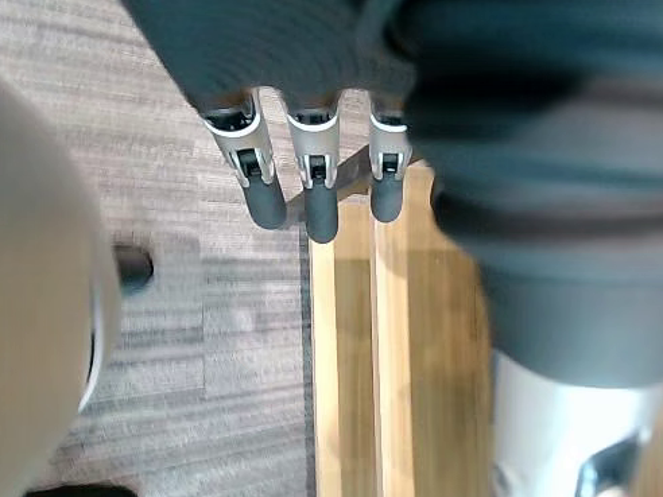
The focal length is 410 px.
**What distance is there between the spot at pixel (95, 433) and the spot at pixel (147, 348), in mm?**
112 mm.

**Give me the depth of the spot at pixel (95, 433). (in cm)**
47.1 cm.

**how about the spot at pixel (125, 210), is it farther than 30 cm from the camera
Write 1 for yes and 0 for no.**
1

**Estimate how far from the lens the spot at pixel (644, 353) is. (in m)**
0.049 m.

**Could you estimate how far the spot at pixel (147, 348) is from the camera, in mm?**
502 mm.

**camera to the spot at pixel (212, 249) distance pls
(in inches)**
21.5 in.

